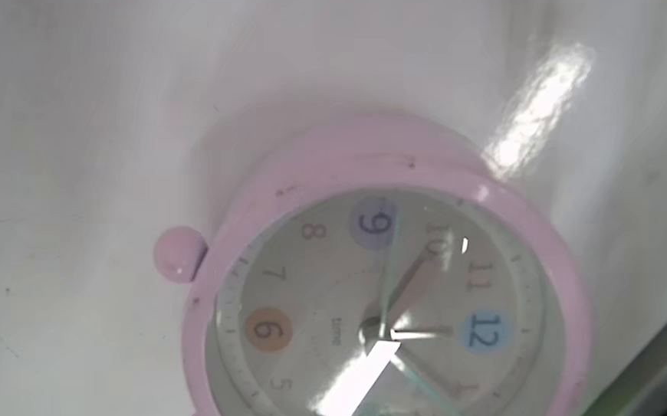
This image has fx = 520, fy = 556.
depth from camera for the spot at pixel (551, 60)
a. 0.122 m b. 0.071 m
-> a. 0.122 m
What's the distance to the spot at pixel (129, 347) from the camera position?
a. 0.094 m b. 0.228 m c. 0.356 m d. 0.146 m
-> d. 0.146 m
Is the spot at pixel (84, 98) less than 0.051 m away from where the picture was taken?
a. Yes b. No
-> b. No
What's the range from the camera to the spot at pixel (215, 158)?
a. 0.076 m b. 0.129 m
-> b. 0.129 m
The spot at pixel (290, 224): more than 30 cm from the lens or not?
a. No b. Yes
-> a. No
